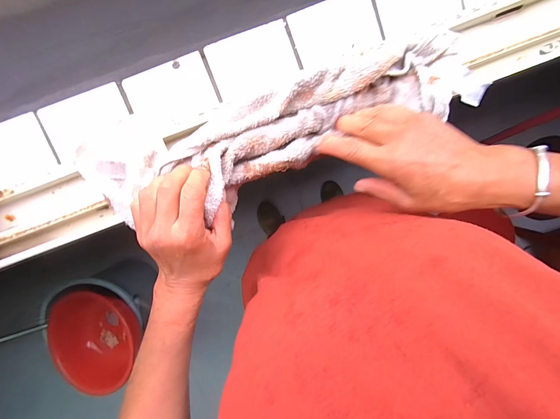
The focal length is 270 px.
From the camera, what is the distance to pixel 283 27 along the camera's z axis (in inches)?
12.80

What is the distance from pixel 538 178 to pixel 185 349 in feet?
1.201

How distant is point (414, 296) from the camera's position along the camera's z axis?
0.176 meters

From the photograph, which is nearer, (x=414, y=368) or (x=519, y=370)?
(x=519, y=370)

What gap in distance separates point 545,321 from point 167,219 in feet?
0.895

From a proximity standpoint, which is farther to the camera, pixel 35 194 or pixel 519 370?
pixel 35 194

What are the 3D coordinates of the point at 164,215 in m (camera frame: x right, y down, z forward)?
(-0.107, 0.005, 0.254)

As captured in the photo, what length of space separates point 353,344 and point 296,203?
107.9 centimetres

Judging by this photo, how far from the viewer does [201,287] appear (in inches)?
11.89

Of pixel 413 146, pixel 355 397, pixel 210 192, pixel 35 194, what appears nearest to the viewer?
pixel 355 397

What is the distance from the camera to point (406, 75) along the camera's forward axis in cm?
29.1

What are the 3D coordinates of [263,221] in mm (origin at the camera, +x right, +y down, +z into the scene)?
(-78, 57, 1250)

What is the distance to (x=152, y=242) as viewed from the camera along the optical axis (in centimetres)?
25.5

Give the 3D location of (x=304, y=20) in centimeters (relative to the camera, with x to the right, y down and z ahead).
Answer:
(2.9, -22.6, 32.6)

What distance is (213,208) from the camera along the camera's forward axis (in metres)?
0.283

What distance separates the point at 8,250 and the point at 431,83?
51.9cm

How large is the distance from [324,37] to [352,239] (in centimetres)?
24.7

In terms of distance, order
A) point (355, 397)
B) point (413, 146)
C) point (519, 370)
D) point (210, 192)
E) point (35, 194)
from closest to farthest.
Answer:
point (519, 370) → point (355, 397) → point (413, 146) → point (210, 192) → point (35, 194)

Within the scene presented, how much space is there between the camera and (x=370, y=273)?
0.696 ft

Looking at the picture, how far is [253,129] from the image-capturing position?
0.952 ft

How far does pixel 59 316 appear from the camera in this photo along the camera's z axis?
915mm

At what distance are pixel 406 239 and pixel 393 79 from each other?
17.2cm

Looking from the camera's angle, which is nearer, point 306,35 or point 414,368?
point 414,368
